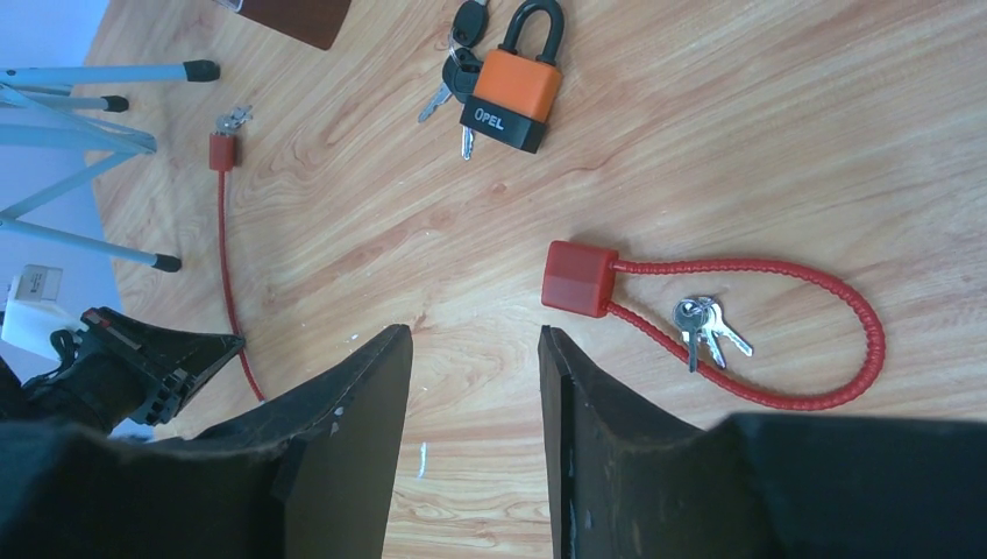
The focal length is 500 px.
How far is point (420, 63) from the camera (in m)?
0.310
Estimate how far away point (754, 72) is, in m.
0.201
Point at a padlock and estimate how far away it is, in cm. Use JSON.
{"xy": [509, 104], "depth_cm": 24.8}
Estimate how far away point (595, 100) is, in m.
0.244
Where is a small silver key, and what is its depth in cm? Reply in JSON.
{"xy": [444, 93], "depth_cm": 29.8}
